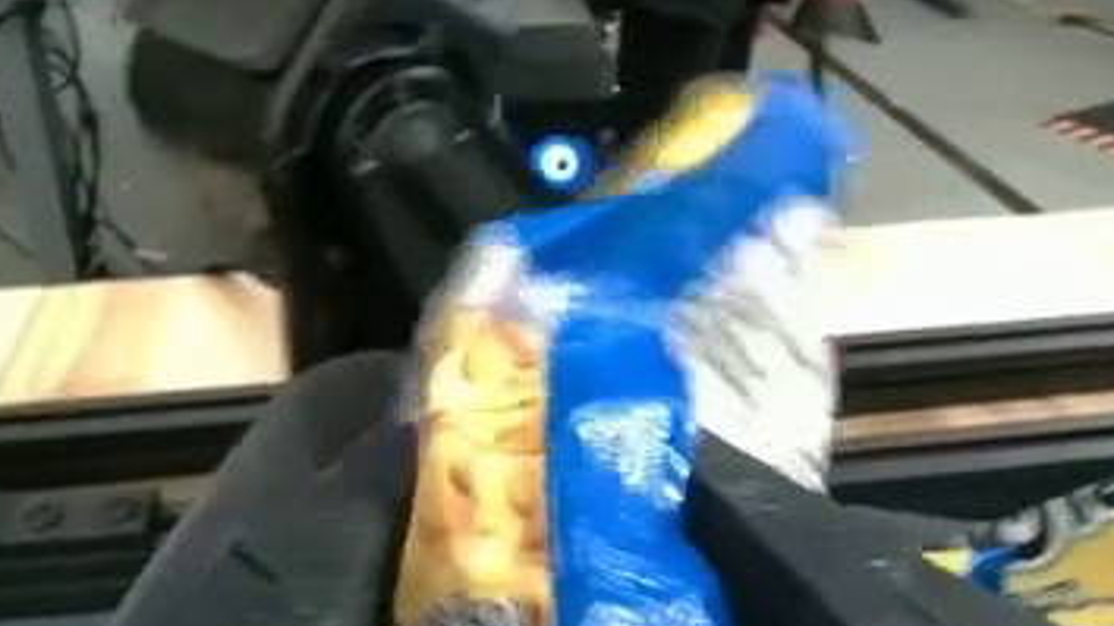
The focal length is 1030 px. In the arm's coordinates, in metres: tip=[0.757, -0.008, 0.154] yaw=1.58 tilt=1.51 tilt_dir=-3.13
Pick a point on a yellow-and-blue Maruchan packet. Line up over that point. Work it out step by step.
Yellow-and-blue Maruchan packet: pixel (612, 419)
Going straight down, the gripper lands at: (558, 479)
Gap right in the image ~ 0.003 m
Gap up in the image ~ -0.014 m (as if seen from straight overhead; perspective puts the point's pixel above the landing spot)
Image right, in the arm's axes = (cos(yaw), sin(yaw)) = (cos(1.58), sin(1.58)) = (-0.009, 1.000)
Image up, in the arm's axes = (-sin(yaw), cos(yaw)) = (-1.000, -0.009)
Move = gap right * image right + gap up * image up = 0.003 * (-0.009, 1.000) + (-0.014) * (-1.000, -0.009) = (0.014, 0.003) m
Target = tip + move = (0.757, -0.008) + (0.014, 0.003) = (0.771, -0.005) m
Distance to move = sqrt(0.014**2 + 0.003**2) = 0.014 m
Lined up already (within 0.02 m)? 0.014 < 0.02, so yes
